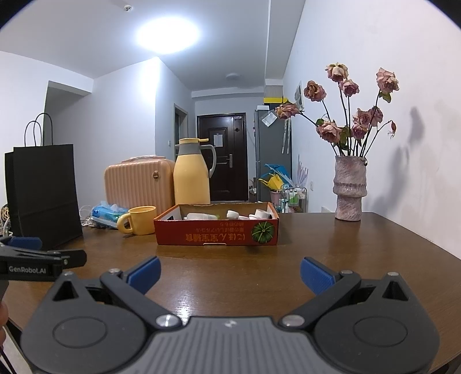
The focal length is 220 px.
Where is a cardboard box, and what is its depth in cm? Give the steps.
Location: (172, 230)
Edge pixels: (154, 225), (278, 223)
Apparent size = √((278 - 154)² + (225 - 223)²) = 124 px
Physical size ≈ 32.0 cm
Depth = focal length × physical size / apparent size = 220 × 32.0 / 124 = 56.8 cm
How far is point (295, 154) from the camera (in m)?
2.84
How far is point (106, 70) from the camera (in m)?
2.59
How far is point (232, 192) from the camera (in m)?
5.07
